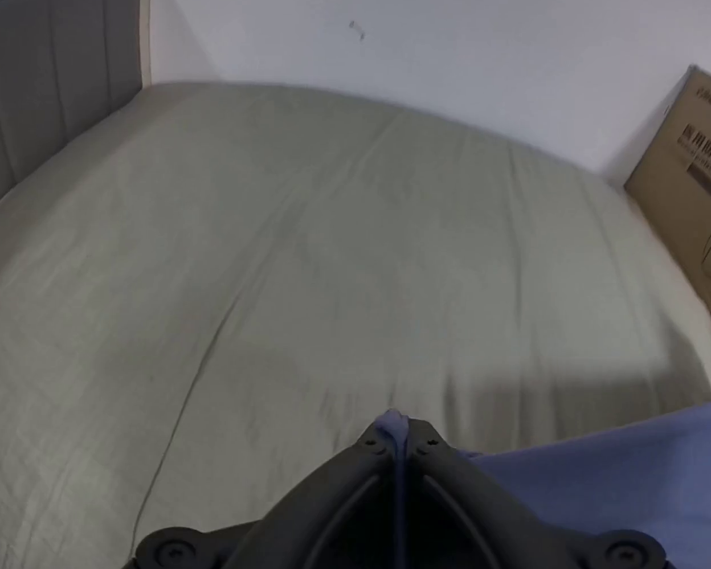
The camera sees the surface at (x=277, y=68) at a depth of 27.5 inches.
Of the surface at (x=408, y=388) and the surface at (x=473, y=289), the more distant from the viewpoint is the surface at (x=473, y=289).
The depth of the surface at (x=511, y=147) is 27.2 inches.
The distance between the camera and the surface at (x=465, y=415) comes out to 9.7 inches.
In this image, the depth of the surface at (x=384, y=353) is roughly 10.9 inches.
From the viewpoint of this photo, the surface at (x=618, y=311) is 14.2 inches away.
The estimated distance from the surface at (x=618, y=311) to the surface at (x=384, y=353) is 14.2 inches.
